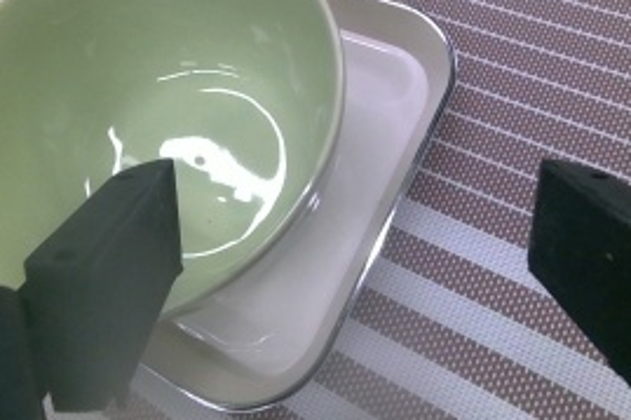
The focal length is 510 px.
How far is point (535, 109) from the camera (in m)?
0.186
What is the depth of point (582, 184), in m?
0.086
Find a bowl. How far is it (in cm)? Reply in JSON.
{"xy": [132, 87], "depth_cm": 19.6}
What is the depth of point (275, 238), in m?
0.116
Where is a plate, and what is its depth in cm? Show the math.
Pixel: (378, 132)
Endpoints: (212, 406), (405, 7)
Span in pixels = √((405 − 212)² + (406 − 7)²) = 443 px
True span ≈ 15.1 cm
Distance = focal length × true span ÷ span in pixels = 510 × 15.1 ÷ 443 = 17.4 cm
